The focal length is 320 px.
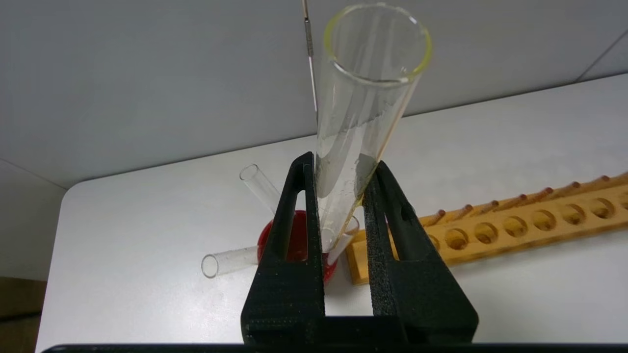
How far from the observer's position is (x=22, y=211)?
0.53 m

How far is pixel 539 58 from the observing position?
413 millimetres

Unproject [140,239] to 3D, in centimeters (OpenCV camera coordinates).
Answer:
(-23.4, 9.0, 43.2)

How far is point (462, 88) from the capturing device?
440 mm

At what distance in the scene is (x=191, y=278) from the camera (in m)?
0.40

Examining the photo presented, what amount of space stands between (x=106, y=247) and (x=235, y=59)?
1.039 feet

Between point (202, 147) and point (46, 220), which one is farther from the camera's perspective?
point (46, 220)

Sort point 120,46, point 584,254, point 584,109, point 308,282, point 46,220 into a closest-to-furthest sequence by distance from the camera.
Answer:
point 308,282
point 120,46
point 584,254
point 584,109
point 46,220

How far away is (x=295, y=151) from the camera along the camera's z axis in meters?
0.47

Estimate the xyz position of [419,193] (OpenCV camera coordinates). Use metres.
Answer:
(0.145, 0.027, 0.423)

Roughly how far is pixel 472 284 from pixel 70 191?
57.2cm

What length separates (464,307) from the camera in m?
0.07

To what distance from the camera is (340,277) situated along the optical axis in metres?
0.39

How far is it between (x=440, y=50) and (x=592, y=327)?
0.35 meters

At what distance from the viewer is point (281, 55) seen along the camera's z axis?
1.096 ft

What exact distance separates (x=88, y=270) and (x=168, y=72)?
11.55 inches

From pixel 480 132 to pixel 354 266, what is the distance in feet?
0.89

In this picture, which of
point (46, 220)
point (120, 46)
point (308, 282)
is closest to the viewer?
point (308, 282)

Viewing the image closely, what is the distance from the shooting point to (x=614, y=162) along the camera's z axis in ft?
1.38

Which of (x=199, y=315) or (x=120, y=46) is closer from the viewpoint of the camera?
(x=120, y=46)

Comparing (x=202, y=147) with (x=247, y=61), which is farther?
(x=202, y=147)

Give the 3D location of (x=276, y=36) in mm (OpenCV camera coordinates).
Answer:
(-34, -137, 313)

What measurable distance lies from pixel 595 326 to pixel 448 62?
0.34 metres
